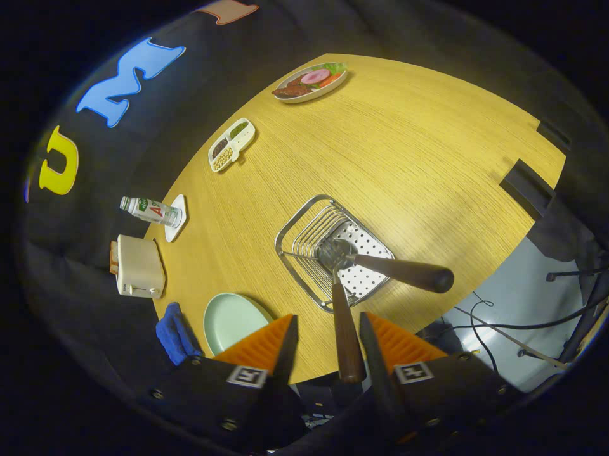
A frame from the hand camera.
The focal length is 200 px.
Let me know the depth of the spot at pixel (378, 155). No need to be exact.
276 mm
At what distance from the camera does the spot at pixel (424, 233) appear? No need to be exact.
213 mm
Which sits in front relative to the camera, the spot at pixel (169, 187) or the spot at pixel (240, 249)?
the spot at pixel (240, 249)
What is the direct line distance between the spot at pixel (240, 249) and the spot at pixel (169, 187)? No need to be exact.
605 mm
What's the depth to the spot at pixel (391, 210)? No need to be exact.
243 mm
